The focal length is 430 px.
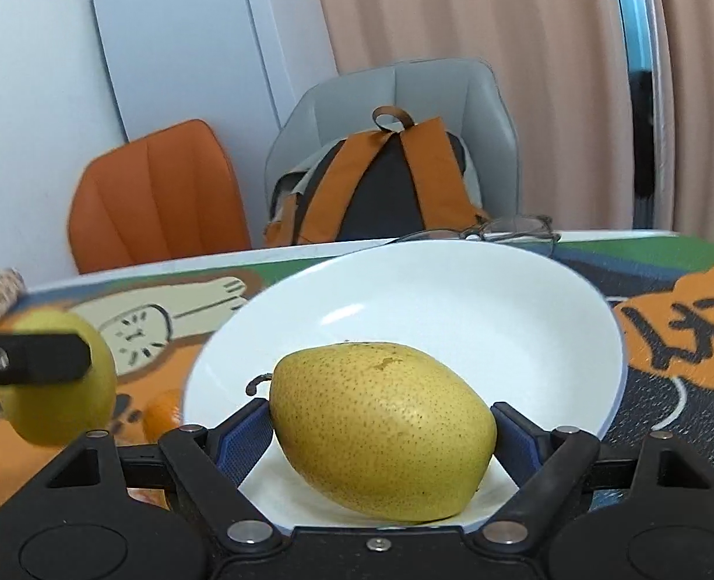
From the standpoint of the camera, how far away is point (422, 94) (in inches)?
27.41

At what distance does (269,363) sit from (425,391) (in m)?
0.138

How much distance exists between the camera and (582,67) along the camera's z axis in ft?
3.554

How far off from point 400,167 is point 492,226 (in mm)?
330

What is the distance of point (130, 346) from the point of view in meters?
0.335

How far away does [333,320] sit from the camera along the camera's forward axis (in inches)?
10.28

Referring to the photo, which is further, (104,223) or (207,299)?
(104,223)

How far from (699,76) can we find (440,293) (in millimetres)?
1410

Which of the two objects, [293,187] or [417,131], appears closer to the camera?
[417,131]

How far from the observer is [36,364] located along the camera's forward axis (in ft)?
0.362

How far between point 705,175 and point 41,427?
5.494ft

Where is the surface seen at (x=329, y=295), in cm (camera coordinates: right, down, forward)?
(-1.7, 0.3, 26.6)

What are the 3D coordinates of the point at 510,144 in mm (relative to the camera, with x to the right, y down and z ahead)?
(223, -216, 588)

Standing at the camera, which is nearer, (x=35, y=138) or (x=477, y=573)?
(x=477, y=573)

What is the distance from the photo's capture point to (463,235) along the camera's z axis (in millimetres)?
329

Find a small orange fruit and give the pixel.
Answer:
(162, 422)

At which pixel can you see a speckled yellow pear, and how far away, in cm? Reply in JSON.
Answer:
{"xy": [384, 431], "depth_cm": 10.6}

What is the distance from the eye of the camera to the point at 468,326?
237mm

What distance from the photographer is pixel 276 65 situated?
91.3cm
